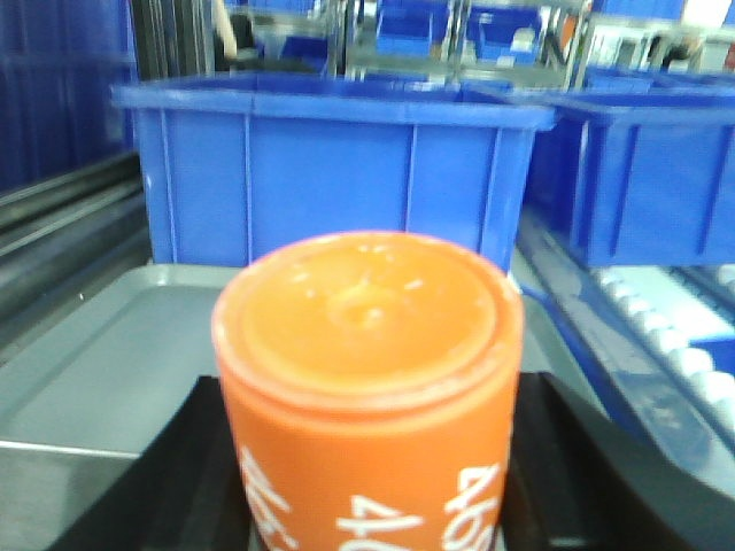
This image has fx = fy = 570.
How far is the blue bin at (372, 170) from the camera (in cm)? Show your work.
True size: about 32.5 cm
Edge pixels: (144, 169), (527, 172)
Size in the image = sqrt((527 - 144)^2 + (172 - 169)^2) = 383 px
Depth = focal length * true size / size in the image = 570 * 32.5 / 383 = 48.4 cm
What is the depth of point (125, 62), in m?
0.985
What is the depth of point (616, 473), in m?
0.073
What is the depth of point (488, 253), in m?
0.502
